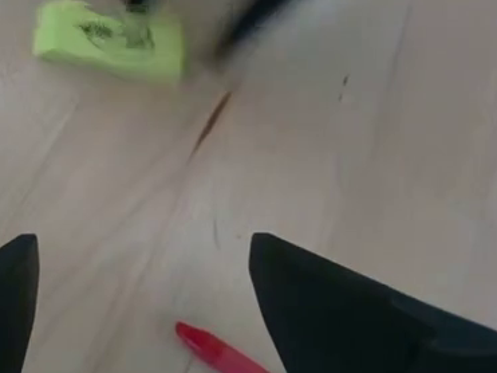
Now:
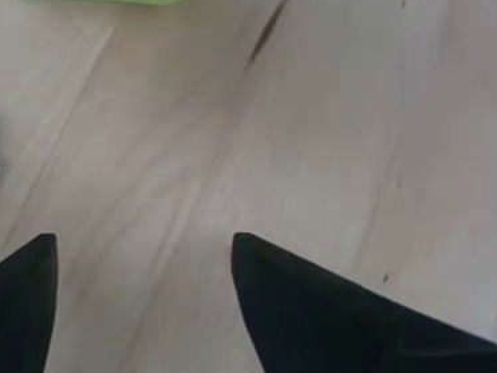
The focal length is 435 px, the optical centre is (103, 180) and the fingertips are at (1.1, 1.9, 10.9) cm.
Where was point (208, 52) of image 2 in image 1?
[159, 136]
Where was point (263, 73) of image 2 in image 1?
[209, 157]
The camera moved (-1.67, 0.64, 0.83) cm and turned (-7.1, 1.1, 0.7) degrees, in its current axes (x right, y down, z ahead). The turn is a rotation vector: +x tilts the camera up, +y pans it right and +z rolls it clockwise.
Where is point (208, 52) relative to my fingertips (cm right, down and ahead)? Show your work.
Same point in image 1: (159, 136)
Lens distortion: small
Corrected for the turn = (159, 136) rotated by (7.1, -1.1, -0.7) degrees = (151, 80)
Disparity in x = 151 − 208 = -57 px
Pixels from centre = 151 − 103 = 48 px
Depth = (focal length × move right − pixels from centre × move ahead) / disparity = (435 × (-1.67) − 48 × 0.83) / (-57) = (-726.45 − 39.84) / (-57) = -766.29 / (-57) = 13.4 cm
Right of the camera = (x − centre x) × depth / focal length = (208 − 103) × 13.4 / 435 = 3.2 cm
Down from the camera = (y − centre y) × depth / focal length = (52 − 180) × 13.4 / 435 = -3.9 cm
From the fingertips = (right, down, depth) − fingertips = (3.2, -3.9, 13.4) − (1.1, 1.9, 10.9) = (2.1, -5.8, 2.5) cm
Would the fingertips close on that exact spot? no
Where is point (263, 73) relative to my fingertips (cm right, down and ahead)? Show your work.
Same point in image 1: (209, 157)
Lens distortion: small
Corrected for the turn = (209, 157) rotated by (7.1, -1.1, -0.7) degrees = (201, 101)
Disparity in x = 201 − 263 = -62 px
Pixels from centre = 201 − 103 = 98 px
Depth = (focal length × move right − pixels from centre × move ahead) / disparity = (435 × (-1.67) − 98 × 0.83) / (-62) = (-726.45 − 81.34) / (-62) = -807.79 / (-62) = 13.0 cm
Right of the camera = (x − centre x) × depth / focal length = (263 − 103) × 13.0 / 435 = 4.8 cm
Down from the camera = (y − centre y) × depth / focal length = (73 − 180) × 13.0 / 435 = -3.2 cm
From the fingertips = (right, down, depth) − fingertips = (4.8, -3.2, 13.0) − (1.1, 1.9, 10.9) = (3.7, -5.1, 2.1) cm
Would the fingertips close on that exact spot? no
